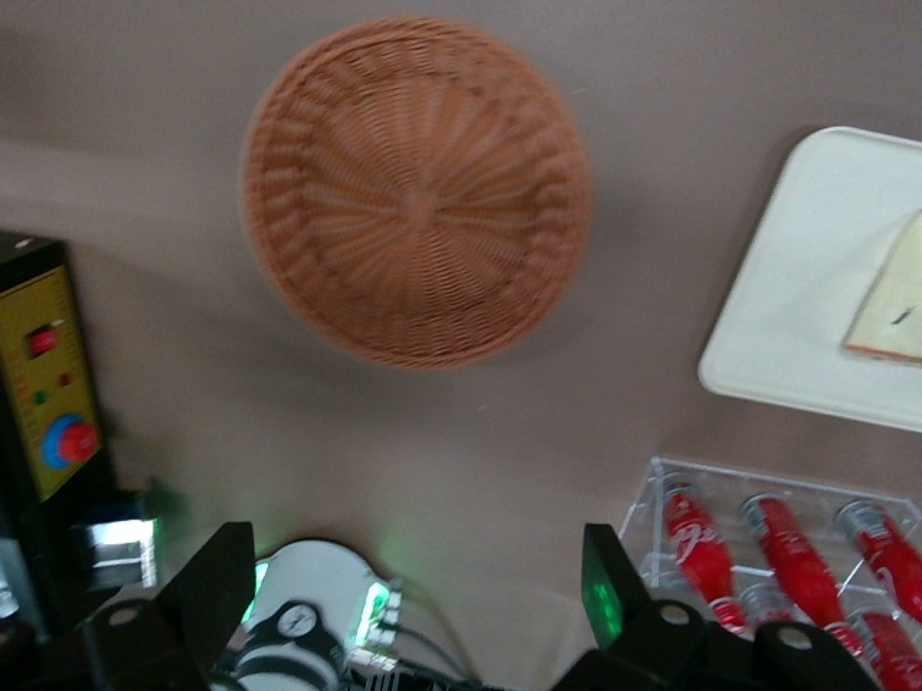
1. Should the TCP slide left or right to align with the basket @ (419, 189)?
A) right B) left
B
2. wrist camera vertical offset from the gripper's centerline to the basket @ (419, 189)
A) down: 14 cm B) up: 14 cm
B
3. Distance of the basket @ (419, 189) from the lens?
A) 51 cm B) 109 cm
A
